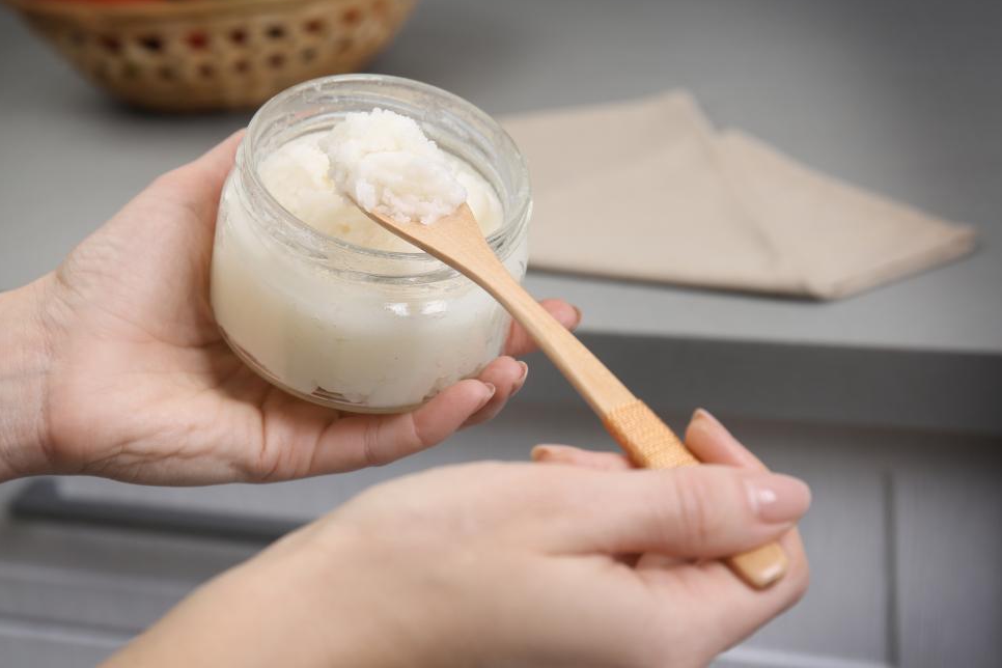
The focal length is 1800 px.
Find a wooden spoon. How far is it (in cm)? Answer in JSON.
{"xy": [574, 365], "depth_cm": 55.1}
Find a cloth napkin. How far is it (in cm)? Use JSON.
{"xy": [708, 207], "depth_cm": 79.9}
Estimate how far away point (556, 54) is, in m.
1.00
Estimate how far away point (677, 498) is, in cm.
51.9
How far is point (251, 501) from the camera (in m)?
0.81
